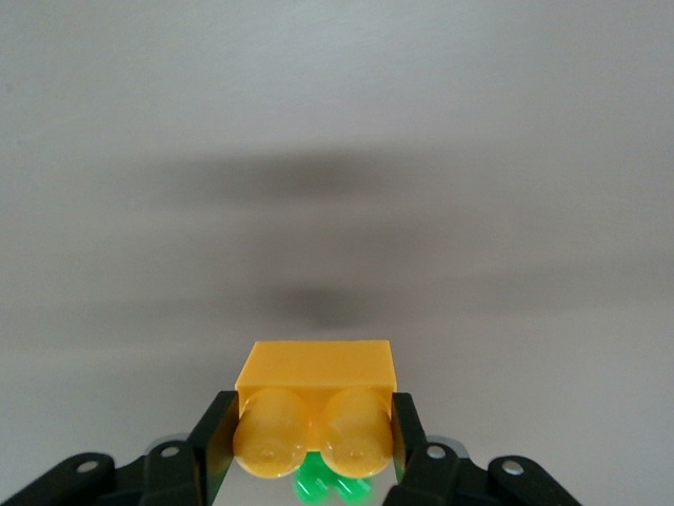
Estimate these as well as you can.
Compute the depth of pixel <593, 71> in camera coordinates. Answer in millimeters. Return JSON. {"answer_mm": 249}
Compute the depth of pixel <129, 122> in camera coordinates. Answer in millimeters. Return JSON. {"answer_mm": 247}
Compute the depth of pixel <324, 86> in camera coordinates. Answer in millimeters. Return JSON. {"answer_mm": 245}
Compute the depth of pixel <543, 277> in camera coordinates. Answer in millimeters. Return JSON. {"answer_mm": 300}
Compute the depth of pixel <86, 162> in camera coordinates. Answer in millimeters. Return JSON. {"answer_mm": 254}
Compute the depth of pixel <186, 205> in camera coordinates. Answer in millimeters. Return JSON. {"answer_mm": 267}
